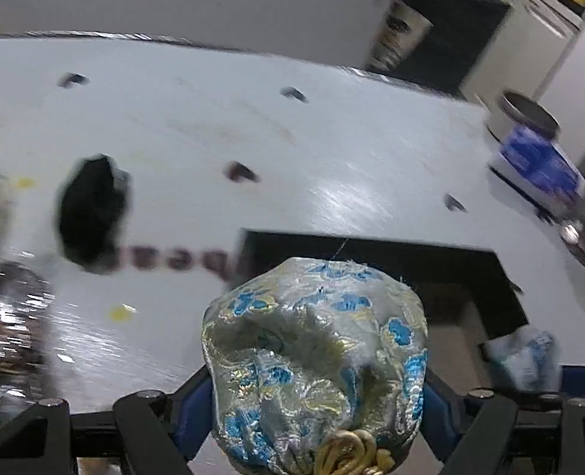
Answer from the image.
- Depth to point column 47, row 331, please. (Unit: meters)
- 0.25 m
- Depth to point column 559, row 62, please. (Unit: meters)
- 1.68 m
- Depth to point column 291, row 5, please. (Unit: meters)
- 1.07 m
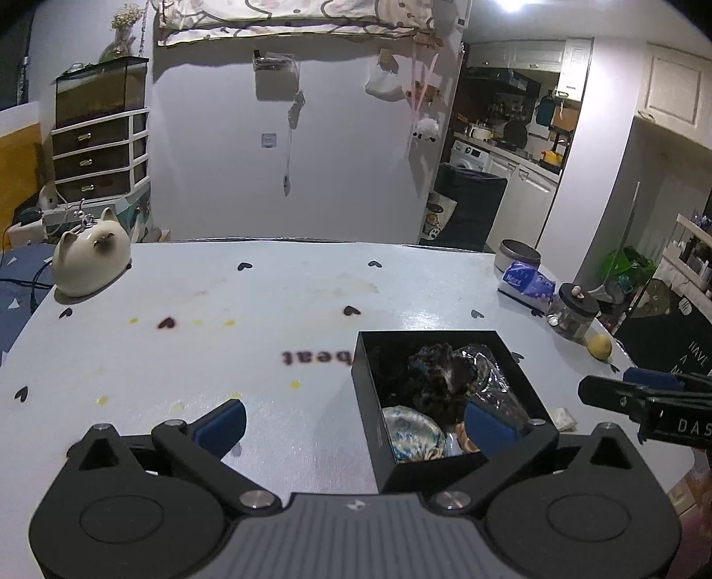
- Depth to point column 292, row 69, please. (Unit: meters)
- 0.88 m
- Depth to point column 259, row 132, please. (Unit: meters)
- 1.02 m
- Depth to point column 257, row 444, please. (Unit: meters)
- 0.33 m
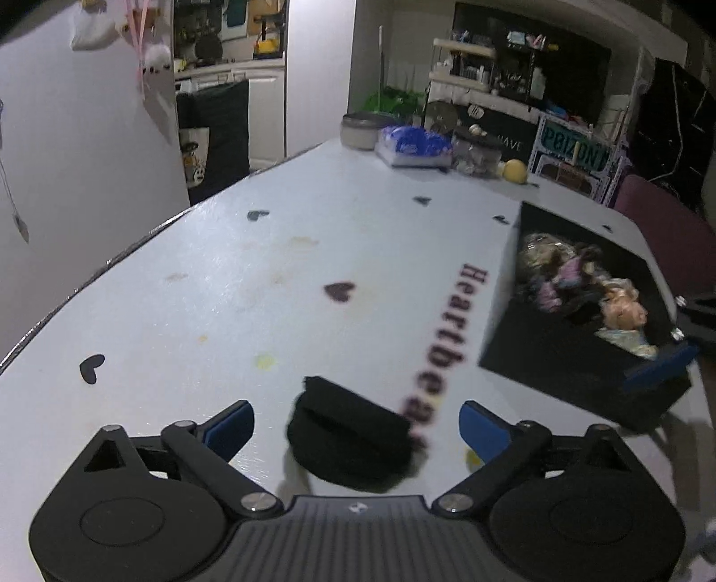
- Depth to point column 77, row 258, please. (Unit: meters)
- 0.67 m
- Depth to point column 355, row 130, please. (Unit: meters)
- 0.55 m
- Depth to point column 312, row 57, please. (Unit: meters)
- 1.39 m
